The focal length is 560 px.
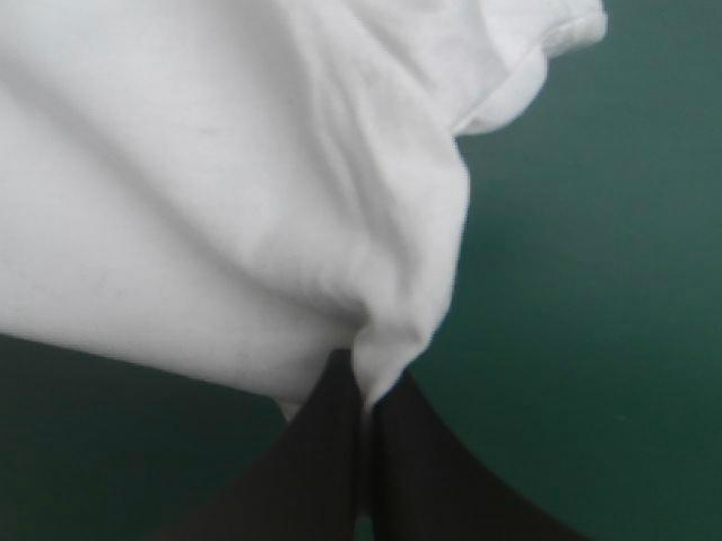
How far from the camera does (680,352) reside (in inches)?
6.67

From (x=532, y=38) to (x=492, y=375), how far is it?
9.6 cm

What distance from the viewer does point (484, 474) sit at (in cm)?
7.6

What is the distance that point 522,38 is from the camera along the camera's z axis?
0.468 feet

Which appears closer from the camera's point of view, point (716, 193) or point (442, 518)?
point (442, 518)

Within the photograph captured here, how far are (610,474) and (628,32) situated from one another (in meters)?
0.132

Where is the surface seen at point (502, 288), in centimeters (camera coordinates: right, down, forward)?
(4.1, 0.5, 16.4)

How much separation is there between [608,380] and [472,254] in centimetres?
5.7

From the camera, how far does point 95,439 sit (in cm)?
18.1

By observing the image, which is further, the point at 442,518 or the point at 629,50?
the point at 629,50

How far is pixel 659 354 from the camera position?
17.0 centimetres

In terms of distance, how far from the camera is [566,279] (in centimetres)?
16.3

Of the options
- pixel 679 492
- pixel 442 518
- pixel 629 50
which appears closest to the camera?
pixel 442 518

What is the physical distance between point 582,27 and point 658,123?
3.4 centimetres

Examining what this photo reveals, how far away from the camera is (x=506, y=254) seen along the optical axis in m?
0.162

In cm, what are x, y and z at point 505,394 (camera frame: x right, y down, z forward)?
(4.4, 3.8, 17.3)

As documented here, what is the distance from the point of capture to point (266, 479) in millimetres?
74

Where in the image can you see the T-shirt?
[225, 191]
